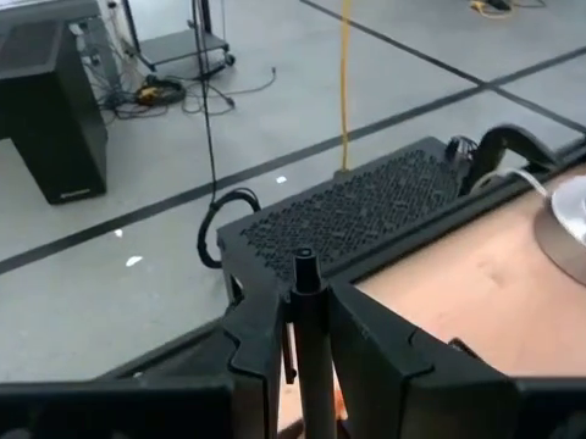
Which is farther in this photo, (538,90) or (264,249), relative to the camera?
(538,90)

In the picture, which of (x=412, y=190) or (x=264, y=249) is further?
(x=412, y=190)

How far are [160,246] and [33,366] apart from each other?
0.548 metres

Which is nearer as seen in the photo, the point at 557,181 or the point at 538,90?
the point at 557,181

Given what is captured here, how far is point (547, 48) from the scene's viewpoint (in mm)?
2697

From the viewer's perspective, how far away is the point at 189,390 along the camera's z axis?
3.5cm

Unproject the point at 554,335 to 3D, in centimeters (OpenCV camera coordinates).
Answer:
(19.1, 8.5, 30.0)

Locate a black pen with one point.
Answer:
[308, 293]

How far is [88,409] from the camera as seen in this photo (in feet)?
0.112

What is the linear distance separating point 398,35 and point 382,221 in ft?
8.409

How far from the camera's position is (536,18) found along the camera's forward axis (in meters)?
3.070

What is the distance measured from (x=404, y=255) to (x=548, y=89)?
2.478 meters

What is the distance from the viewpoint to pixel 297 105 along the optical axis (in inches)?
85.95

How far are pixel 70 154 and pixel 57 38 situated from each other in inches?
17.61

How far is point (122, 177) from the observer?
173.1 cm

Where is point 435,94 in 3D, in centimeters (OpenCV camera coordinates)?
(79.2, -70.1, 227.4)

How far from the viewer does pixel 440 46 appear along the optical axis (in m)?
2.729

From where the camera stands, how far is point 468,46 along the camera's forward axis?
272.0 cm
